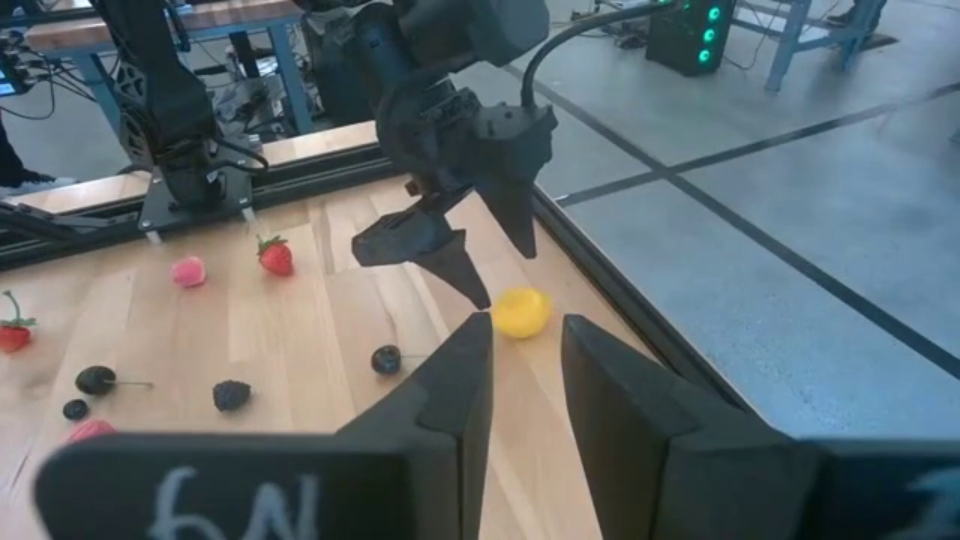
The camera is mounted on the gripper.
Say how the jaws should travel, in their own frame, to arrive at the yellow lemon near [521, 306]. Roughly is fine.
right 2 centimeters; down 12 centimeters; forward 28 centimeters
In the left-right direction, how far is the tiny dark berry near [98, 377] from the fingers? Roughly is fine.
left 33 centimeters
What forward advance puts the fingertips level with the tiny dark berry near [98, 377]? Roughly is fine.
24 centimeters
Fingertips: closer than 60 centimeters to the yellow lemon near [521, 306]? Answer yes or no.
yes
